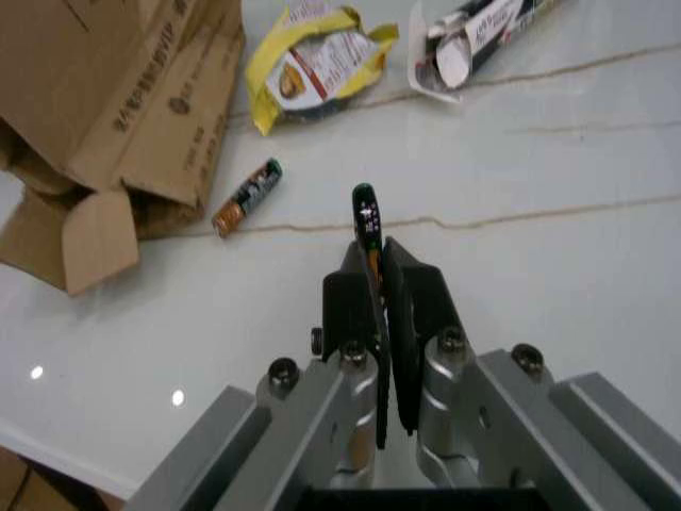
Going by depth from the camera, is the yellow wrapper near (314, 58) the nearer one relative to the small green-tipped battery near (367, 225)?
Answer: no
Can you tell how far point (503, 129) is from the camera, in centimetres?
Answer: 18.5 cm
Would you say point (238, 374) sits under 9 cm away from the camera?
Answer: no
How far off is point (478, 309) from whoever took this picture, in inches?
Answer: 5.0 in
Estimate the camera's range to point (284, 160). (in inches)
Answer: 7.8 in
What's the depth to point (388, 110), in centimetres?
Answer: 21.1 cm
